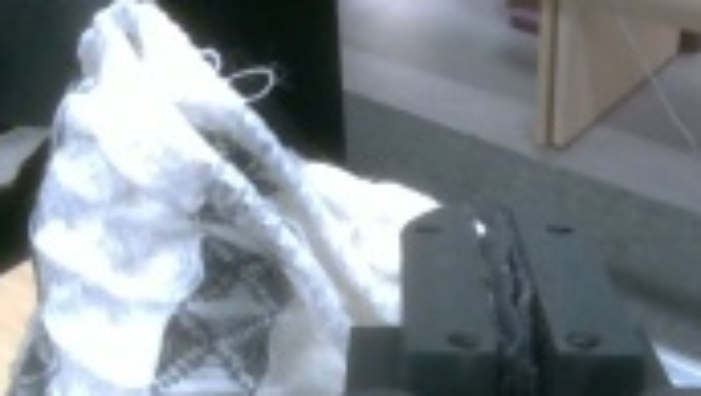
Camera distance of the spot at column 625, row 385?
76 millimeters.

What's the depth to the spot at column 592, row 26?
1779 millimeters.

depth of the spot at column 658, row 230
1598 millimeters.

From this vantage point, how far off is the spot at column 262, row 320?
107 millimeters.

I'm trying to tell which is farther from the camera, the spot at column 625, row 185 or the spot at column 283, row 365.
The spot at column 625, row 185.

